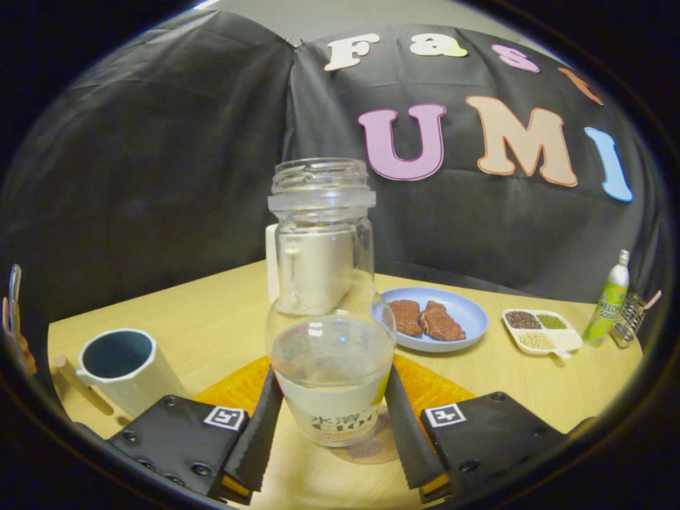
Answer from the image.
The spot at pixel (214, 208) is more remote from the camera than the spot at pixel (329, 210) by 780 millimetres.
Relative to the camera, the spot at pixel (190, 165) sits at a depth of 719 millimetres.
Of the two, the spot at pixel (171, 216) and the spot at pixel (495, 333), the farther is the spot at pixel (171, 216).
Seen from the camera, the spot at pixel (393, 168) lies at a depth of 752 millimetres.
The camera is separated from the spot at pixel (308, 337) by 89 millimetres.
